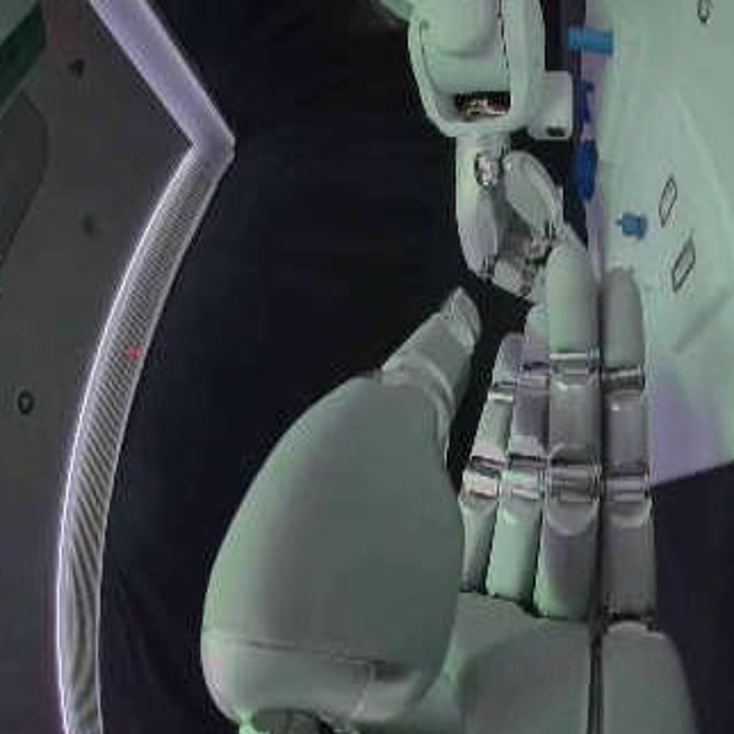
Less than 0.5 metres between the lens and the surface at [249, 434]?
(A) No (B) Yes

A

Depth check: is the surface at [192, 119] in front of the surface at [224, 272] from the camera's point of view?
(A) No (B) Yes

A

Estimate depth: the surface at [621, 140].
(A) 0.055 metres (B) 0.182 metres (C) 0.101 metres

B

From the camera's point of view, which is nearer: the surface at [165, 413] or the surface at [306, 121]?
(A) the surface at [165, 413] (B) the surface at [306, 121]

A

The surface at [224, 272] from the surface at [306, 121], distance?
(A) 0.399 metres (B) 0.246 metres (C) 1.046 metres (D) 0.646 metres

D

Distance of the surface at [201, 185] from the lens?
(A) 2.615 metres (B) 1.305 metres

B

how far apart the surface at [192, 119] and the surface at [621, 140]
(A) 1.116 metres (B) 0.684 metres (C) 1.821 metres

C

